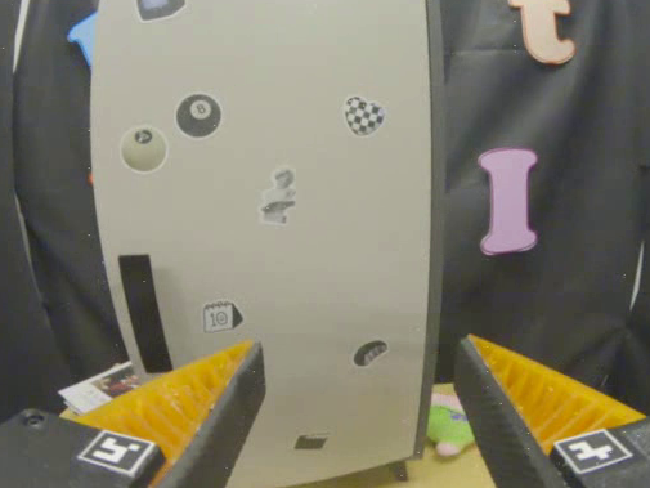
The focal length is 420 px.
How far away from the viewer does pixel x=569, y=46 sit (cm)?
Approximately 90.7 centimeters.
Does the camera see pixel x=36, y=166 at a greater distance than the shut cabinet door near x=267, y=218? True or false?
True.
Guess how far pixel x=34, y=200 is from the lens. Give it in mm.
Around 988 millimeters.
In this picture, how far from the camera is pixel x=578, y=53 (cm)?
I'd estimate 90.8 centimeters.
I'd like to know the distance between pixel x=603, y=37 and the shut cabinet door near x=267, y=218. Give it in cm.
Best guess: 118.5 centimeters.
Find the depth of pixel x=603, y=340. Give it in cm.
That's 111.6 centimeters.
